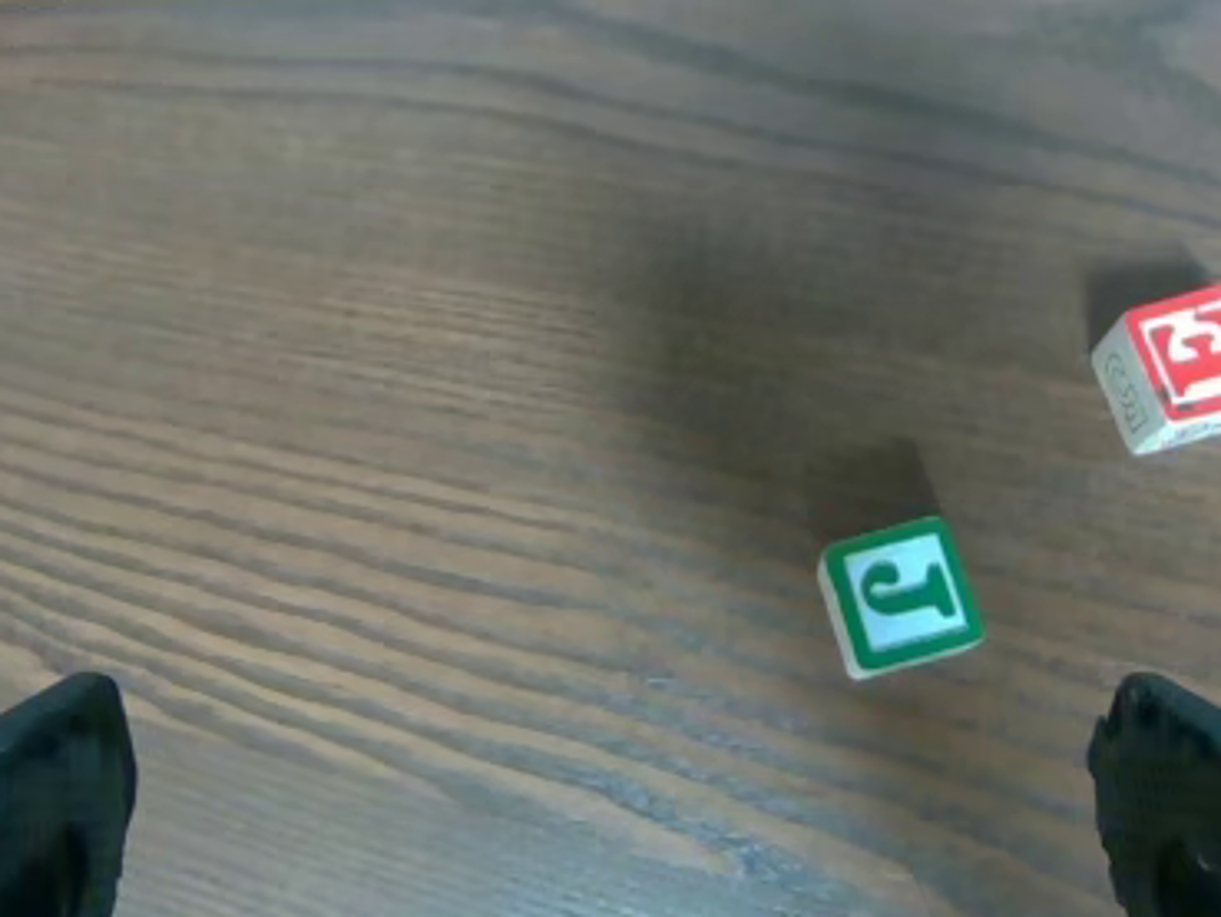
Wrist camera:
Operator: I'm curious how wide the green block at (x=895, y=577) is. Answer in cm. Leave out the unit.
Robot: 3.2
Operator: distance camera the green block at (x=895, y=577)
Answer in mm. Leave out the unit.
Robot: 249
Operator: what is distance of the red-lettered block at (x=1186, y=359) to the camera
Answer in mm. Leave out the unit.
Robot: 257
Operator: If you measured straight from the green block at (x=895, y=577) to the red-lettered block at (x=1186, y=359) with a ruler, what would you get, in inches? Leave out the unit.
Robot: 3.5
